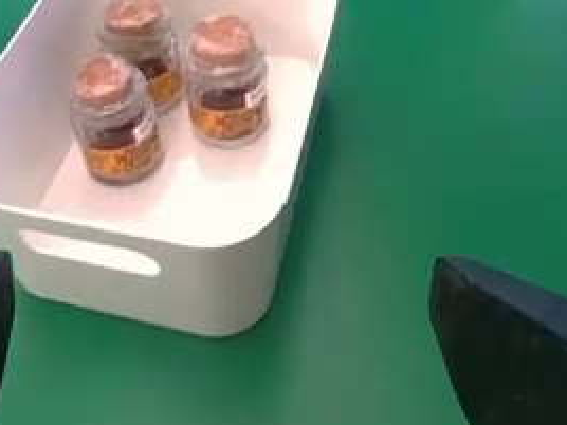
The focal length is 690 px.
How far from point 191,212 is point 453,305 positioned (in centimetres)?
23.9

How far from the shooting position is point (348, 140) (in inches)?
14.44

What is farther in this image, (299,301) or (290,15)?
(290,15)

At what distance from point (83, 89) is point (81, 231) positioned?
0.09m

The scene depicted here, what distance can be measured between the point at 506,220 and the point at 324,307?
0.09m

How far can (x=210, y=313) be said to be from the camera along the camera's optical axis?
27.7 centimetres

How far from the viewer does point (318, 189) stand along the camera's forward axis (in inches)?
13.67

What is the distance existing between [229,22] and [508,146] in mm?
150

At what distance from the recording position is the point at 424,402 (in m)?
0.28

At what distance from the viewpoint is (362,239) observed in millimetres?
329

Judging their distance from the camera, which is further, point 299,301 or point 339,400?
point 299,301

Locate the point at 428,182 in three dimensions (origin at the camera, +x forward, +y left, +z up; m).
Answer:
(0.348, -0.067, 0.015)

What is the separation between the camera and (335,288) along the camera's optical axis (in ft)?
1.03

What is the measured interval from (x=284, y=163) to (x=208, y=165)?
3.8 centimetres

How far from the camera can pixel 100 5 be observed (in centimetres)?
36.5

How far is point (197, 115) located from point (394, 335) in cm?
14.0

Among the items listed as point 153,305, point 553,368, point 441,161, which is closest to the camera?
point 553,368

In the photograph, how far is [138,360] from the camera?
0.29 m

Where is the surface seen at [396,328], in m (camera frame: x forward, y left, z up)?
(0.302, -0.045, -0.048)

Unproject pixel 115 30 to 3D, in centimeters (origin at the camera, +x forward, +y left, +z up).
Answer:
(33.3, 8.5, 9.2)

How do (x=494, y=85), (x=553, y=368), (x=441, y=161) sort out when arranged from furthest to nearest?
(x=494, y=85) > (x=441, y=161) > (x=553, y=368)

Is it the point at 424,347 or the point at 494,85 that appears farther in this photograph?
the point at 494,85

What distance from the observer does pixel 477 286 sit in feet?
0.33
